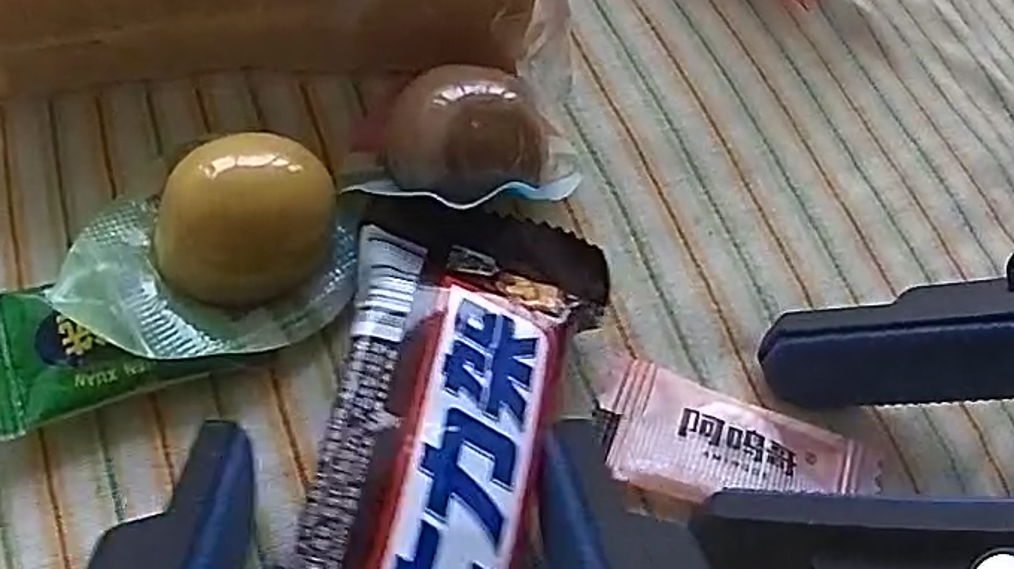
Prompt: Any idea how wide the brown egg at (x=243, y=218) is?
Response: 2.6 cm

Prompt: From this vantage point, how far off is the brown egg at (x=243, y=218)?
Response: 13.3 cm

